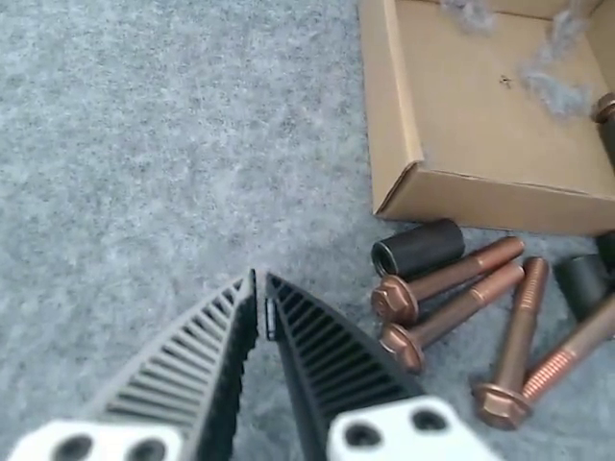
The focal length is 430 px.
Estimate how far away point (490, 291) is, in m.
0.176
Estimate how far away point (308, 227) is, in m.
0.183
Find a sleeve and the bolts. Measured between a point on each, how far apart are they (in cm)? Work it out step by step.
Sleeve: pixel (418, 248), depth ≈ 17.1 cm
Bolts: pixel (461, 311), depth ≈ 16.9 cm
Offset across the image ≈ 2.9 cm
Depth offset = 17.1 - 16.9 = 0.2 cm
Total distance = √(offset across the image² + depth offset²) = √(2.9² + 0.2²) = 2.9 cm
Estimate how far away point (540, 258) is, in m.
0.190
